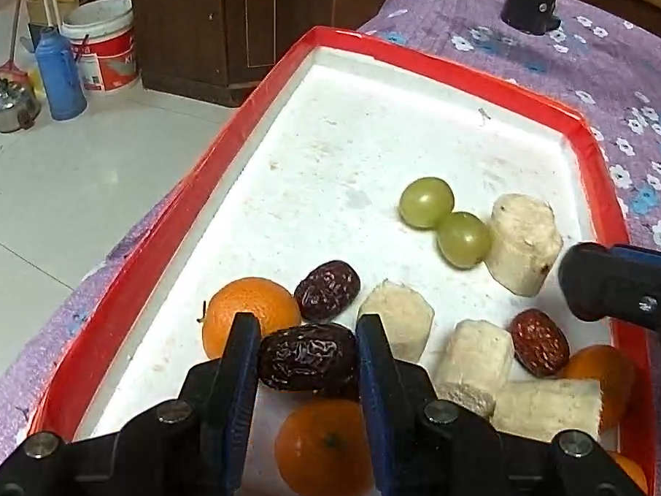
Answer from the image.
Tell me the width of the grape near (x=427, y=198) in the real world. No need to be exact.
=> 0.03 m
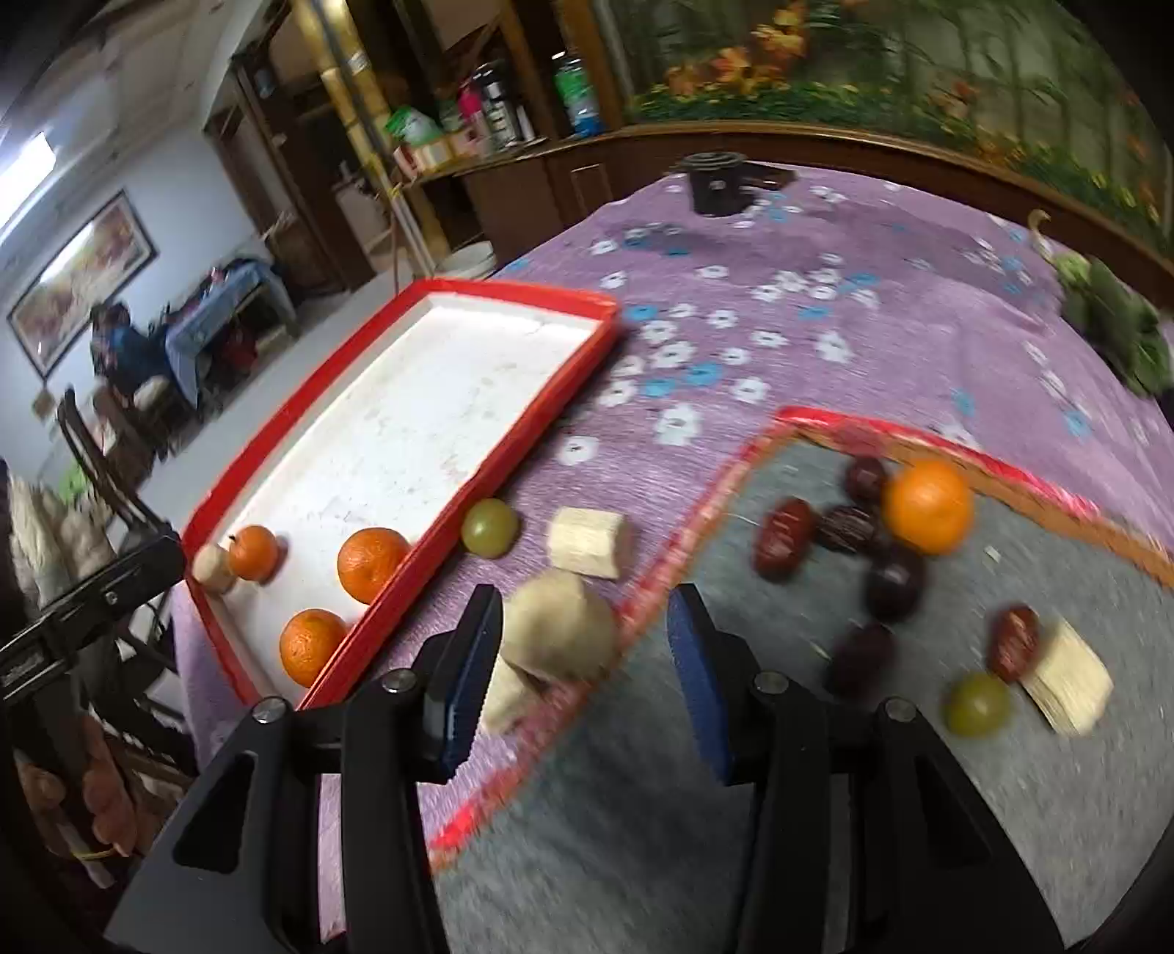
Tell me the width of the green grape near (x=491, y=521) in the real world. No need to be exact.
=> 0.02 m
